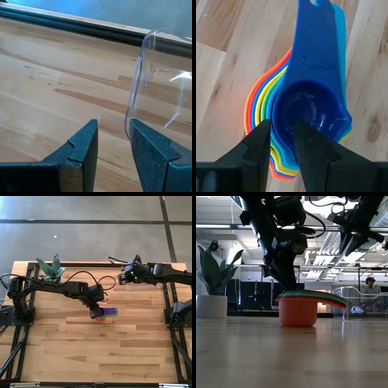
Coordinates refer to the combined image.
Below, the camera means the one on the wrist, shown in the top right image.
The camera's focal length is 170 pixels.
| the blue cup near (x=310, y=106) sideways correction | 0.9 inches right |
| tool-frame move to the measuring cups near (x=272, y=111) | 0.3 inches left / 0.2 inches up / 0.4 inches forward |
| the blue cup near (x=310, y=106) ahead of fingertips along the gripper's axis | 1.1 inches |
